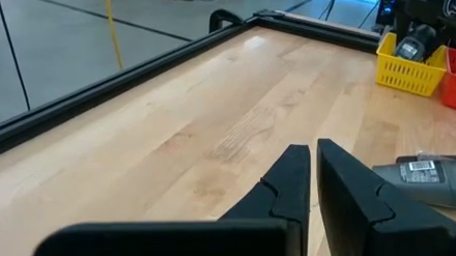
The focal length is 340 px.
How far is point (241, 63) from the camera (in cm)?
58.7
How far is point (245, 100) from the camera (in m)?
0.474
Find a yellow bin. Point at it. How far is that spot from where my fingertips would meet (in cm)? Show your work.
Where the fingertips would meet: pixel (310, 150), depth ≈ 11.0 cm
Yellow bin: pixel (406, 76), depth ≈ 54.6 cm
Ahead = object depth - fingertip depth = 54.6 - 11.0 = 43.6 cm
Right of the fingertips ≈ 19.7 cm
Down from the fingertips ≈ -4.5 cm
Distance = √(ahead² + right² + down²) = √(43.6² + 19.7² + (-4.5)²) = 48.1 cm
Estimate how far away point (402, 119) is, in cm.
48.1
